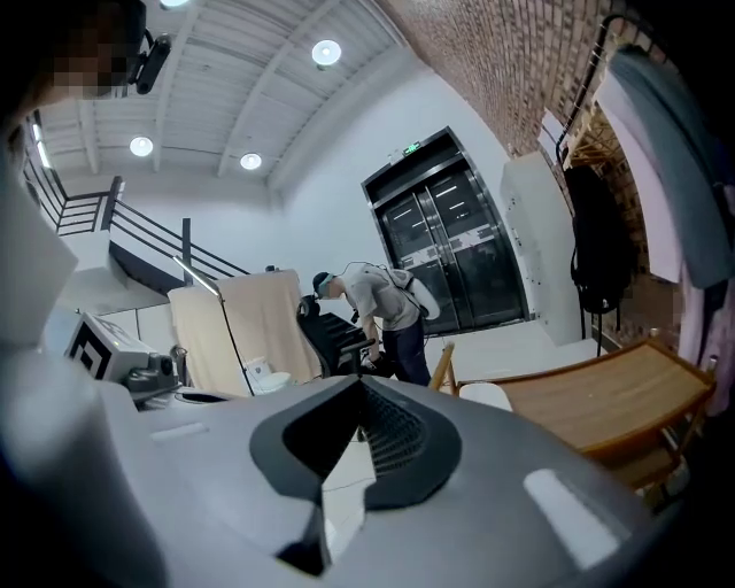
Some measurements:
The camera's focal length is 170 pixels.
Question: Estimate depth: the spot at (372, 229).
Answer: 3.12 m.

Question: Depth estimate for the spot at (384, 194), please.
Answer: 3.01 m.

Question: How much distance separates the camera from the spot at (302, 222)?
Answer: 4.21 m.

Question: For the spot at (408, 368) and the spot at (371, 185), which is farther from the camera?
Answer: The spot at (371, 185).

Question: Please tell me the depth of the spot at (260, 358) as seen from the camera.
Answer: 1.96 m.

